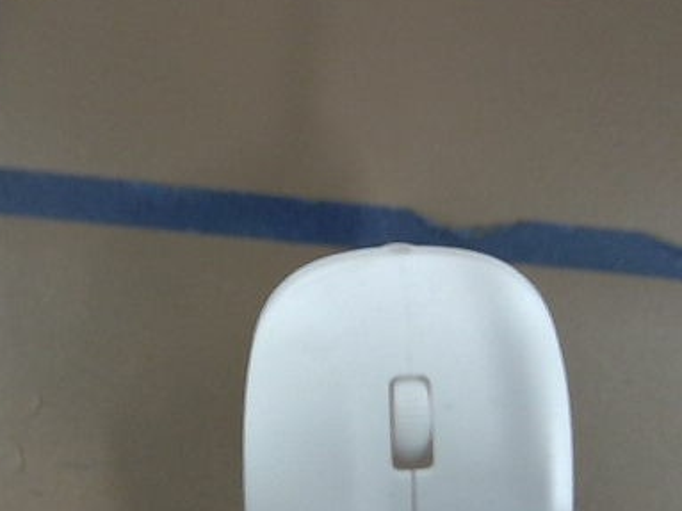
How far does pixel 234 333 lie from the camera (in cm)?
18.5

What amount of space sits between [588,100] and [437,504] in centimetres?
9.3

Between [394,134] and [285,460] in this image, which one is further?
[394,134]

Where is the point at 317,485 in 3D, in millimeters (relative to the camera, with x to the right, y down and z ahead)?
(-4, 40, 144)

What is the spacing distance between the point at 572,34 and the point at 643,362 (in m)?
0.08

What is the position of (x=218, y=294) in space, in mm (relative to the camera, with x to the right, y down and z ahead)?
(-27, 9, 183)

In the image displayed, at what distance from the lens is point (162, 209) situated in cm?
17.9

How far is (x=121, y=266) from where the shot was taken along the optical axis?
7.12 inches

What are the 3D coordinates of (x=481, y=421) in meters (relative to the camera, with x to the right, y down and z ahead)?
(0.025, 0.029, 0.144)

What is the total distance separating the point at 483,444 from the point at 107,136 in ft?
0.33

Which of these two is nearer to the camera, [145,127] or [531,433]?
[531,433]

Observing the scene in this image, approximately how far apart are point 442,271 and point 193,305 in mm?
64

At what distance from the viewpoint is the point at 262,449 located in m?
0.14

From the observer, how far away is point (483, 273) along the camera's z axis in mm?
146

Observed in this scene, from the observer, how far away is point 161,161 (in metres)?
0.18

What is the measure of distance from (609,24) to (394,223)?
0.06 metres

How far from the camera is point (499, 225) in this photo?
18.5 centimetres

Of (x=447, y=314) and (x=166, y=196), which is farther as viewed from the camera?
(x=166, y=196)

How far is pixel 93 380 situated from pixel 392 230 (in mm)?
75

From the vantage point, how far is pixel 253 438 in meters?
0.14

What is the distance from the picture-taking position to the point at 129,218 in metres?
0.18
